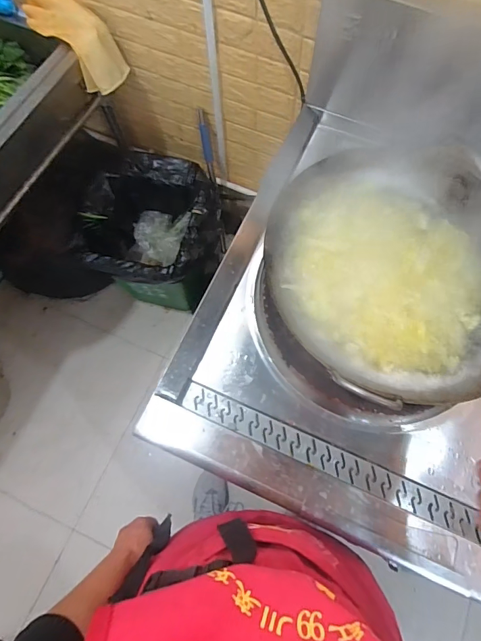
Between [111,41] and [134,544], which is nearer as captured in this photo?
[134,544]

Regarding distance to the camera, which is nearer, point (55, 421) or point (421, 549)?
point (421, 549)

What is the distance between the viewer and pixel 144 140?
3.871 ft

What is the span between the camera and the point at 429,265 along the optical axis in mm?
603

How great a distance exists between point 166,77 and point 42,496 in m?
1.249

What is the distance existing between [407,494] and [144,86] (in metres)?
1.121

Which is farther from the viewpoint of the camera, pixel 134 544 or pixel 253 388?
pixel 253 388

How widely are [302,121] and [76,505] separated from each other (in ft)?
4.081

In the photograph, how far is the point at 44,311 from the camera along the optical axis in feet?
4.543

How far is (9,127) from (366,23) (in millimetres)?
727

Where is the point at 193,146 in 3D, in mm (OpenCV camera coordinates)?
(-141, -541, 1200)

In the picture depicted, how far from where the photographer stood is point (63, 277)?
1359 millimetres

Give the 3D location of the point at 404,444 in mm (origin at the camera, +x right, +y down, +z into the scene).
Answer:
(281, 208, 679)

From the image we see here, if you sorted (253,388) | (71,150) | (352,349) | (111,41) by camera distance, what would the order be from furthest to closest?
(71,150)
(111,41)
(253,388)
(352,349)

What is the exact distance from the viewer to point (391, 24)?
603 mm

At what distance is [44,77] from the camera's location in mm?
844

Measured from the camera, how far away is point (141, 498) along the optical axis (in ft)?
4.183

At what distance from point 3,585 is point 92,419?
53.9cm

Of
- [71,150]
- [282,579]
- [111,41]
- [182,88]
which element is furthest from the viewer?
[71,150]

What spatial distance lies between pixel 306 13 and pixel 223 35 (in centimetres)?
19.8

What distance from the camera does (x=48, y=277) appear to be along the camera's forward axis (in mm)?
1353

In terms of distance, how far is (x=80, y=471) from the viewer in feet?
4.282

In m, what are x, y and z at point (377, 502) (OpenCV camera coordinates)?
(0.199, 0.259, 0.581)
